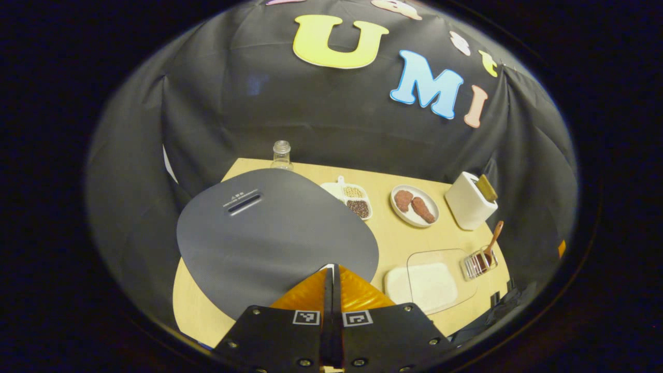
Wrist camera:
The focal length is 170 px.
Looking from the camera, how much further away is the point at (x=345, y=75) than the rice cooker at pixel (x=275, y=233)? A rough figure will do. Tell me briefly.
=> The point at (x=345, y=75) is 28 cm farther back.
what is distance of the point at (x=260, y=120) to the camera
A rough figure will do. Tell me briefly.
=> About 53 cm.
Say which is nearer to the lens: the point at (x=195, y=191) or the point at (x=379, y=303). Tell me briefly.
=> Looks like the point at (x=379, y=303).
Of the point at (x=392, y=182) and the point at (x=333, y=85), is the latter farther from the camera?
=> nope
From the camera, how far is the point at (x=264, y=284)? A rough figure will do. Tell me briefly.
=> I'd say 12 cm.
